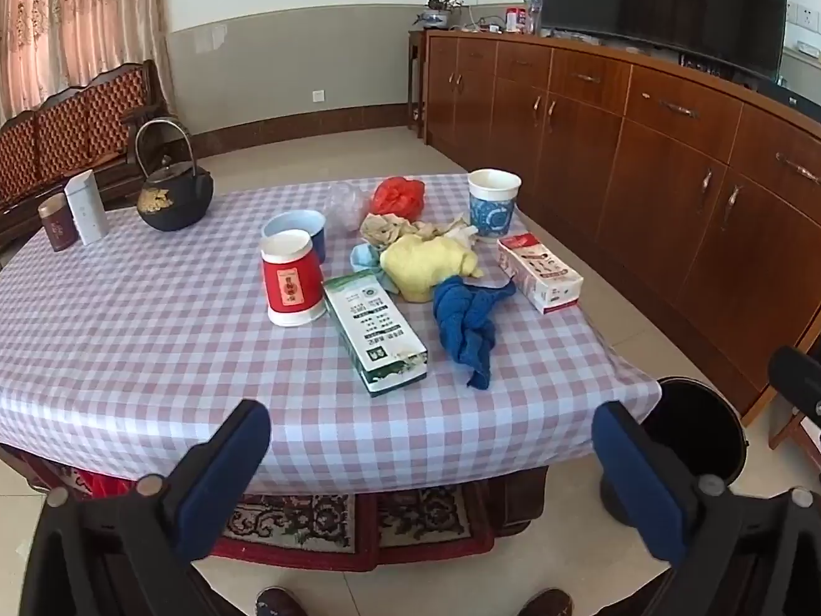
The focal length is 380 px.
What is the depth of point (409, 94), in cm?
259.0
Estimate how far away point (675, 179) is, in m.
0.861
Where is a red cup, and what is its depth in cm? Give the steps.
Position in the image: (293, 277)
Edge pixels: (286, 230), (299, 324)
Span in pixels = √((299 - 286)² + (324 - 230)²) = 95 px
Real span ≈ 9.7 cm
Distance from the camera = focal length × real span / span in pixels = 380 × 9.7 / 95 = 38.8 cm
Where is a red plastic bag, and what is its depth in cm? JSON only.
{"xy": [398, 195], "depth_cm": 51.8}
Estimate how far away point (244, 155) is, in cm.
230.2
